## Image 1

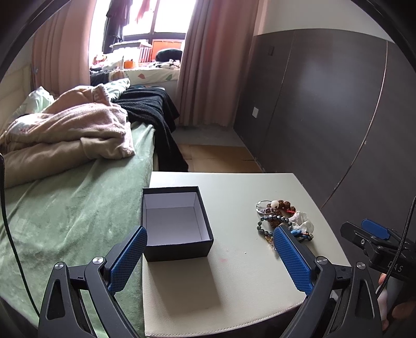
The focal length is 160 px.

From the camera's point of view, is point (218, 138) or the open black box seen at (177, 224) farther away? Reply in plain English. point (218, 138)
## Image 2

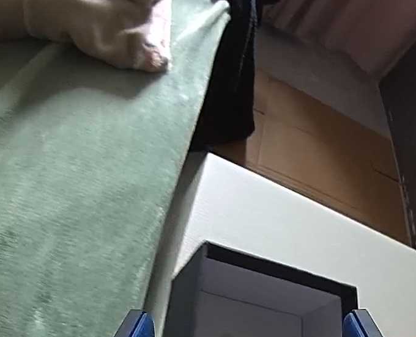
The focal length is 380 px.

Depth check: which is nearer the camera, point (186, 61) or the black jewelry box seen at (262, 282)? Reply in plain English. The black jewelry box seen at (262, 282) is closer.
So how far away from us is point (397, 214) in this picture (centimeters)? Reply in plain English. The camera is 111.0 cm from point (397, 214).
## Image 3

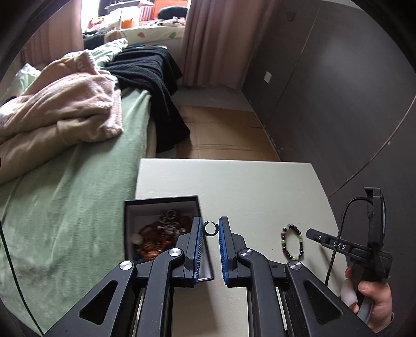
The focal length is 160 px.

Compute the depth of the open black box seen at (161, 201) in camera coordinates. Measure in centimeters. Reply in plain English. I'd say 20.9 cm.
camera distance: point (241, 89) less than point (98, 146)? No
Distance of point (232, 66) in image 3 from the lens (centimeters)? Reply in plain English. Around 122.9 cm.
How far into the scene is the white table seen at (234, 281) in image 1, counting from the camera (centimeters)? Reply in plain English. Roughly 22.1 cm from the viewpoint.
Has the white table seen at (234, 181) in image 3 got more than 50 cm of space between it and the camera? No
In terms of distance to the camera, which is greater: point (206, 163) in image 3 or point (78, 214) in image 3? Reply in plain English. That would be point (206, 163) in image 3.
